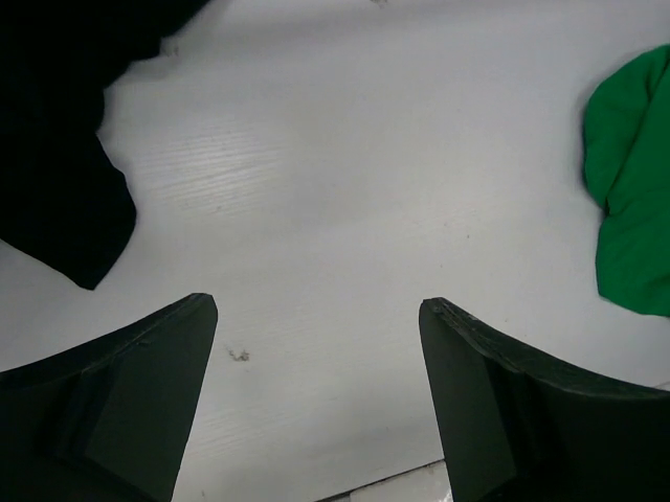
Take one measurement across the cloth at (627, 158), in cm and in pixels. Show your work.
Real size: about 23.9 cm
Opposite edges: (627, 65), (627, 307)
Apparent size = 307 - 65 = 242 px
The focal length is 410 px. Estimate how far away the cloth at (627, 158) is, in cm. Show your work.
Distance = focal length * real size / apparent size = 410 * 23.9 / 242 = 40.5 cm
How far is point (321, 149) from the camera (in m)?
0.369
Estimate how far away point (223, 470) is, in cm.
34.3
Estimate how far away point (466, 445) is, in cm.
10.0
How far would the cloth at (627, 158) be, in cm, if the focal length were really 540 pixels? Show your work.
Distance = focal length * real size / apparent size = 540 * 23.9 / 242 = 53.3 cm
